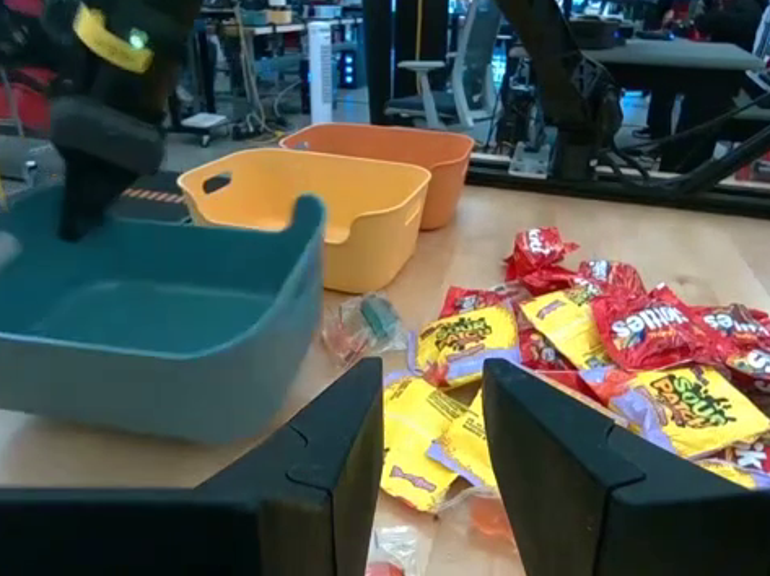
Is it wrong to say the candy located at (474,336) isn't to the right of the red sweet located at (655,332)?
No
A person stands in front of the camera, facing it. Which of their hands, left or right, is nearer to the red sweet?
Left
